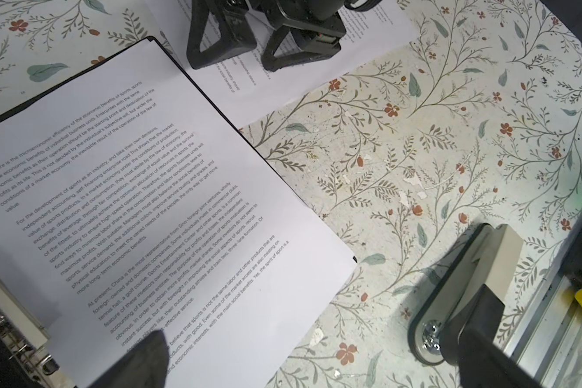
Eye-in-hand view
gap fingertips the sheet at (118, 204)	232mm
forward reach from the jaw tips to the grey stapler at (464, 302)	125mm
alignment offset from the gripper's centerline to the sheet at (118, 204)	Left 164mm; down 45mm
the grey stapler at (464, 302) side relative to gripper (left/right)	Right
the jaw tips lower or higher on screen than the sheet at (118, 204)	Lower
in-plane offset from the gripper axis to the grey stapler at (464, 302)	Right 139mm; down 123mm
